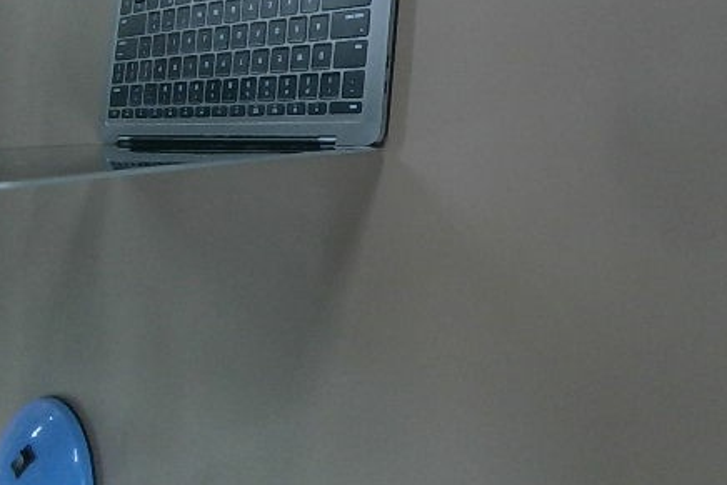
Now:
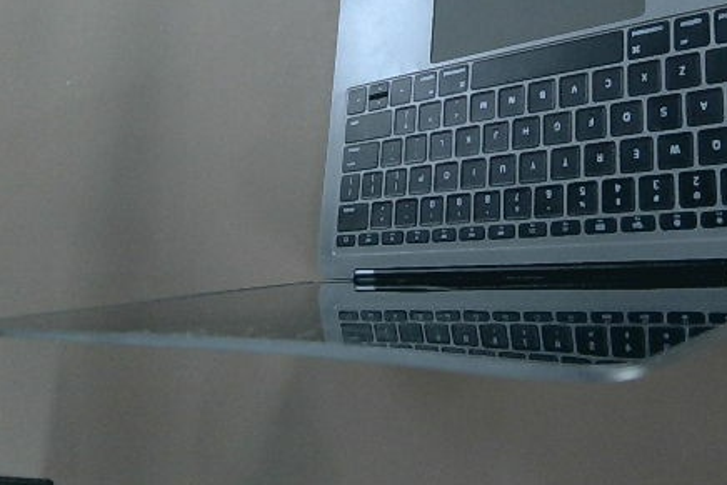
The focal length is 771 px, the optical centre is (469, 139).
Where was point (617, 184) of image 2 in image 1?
[267, 80]
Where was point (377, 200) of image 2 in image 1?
[134, 84]
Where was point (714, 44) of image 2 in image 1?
out of view
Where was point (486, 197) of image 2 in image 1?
[195, 85]
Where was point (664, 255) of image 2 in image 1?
[286, 132]
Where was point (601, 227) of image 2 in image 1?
[256, 111]
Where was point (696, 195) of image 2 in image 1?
[307, 91]
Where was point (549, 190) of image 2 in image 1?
[230, 82]
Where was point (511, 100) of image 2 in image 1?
[215, 12]
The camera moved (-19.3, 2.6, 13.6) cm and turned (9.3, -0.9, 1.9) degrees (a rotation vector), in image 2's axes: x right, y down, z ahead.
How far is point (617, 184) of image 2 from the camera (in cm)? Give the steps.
In image 1: (267, 80)
Lens distortion: small
Without the rotation = (267, 80) rotated by (-9.3, 0.9, -1.9) degrees = (280, 212)
Shift in x = 280 - 617 = -337 px
Pixels from centre = 280 - 469 = -189 px
Depth = (focal length * move right - pixels from centre * move ahead) / shift = (771 * (-19.3) - (-189) * 13.6) / (-337) = (-14880.3 - (-2570.4)) / (-337) = -12309.9 / (-337) = 36.5 cm
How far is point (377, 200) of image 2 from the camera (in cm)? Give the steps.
In image 1: (134, 84)
Lens distortion: small
Without the rotation = (134, 84) rotated by (-9.3, 0.9, -1.9) degrees = (148, 220)
Shift in x = 148 - 377 = -229 px
Pixels from centre = 148 - 469 = -321 px
Depth = (focal length * move right - pixels from centre * move ahead) / shift = (771 * (-19.3) - (-321) * 13.6) / (-229) = (-14880.3 - (-4365.6)) / (-229) = -10514.7 / (-229) = 45.9 cm
